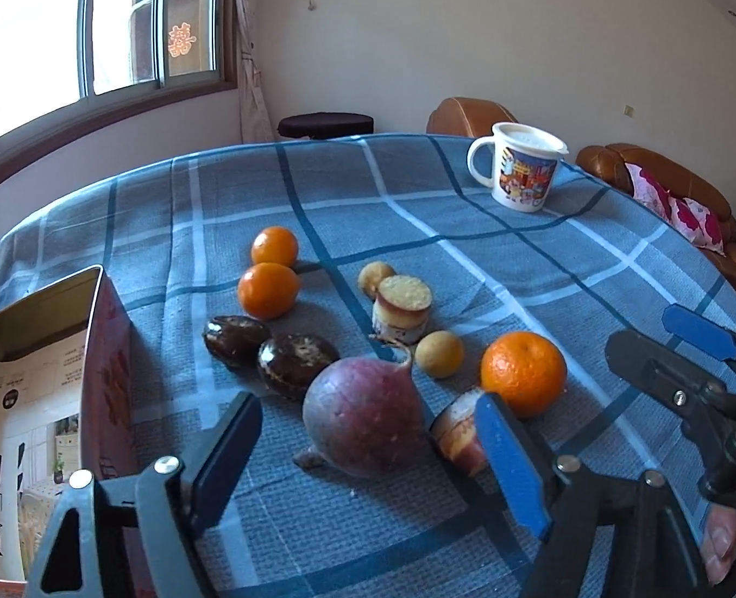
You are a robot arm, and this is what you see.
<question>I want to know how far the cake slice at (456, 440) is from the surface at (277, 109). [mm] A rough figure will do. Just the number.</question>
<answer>2610</answer>
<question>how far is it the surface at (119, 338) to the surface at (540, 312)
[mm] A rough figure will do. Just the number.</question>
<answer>292</answer>
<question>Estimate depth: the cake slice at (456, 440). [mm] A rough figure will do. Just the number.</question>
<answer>126</answer>
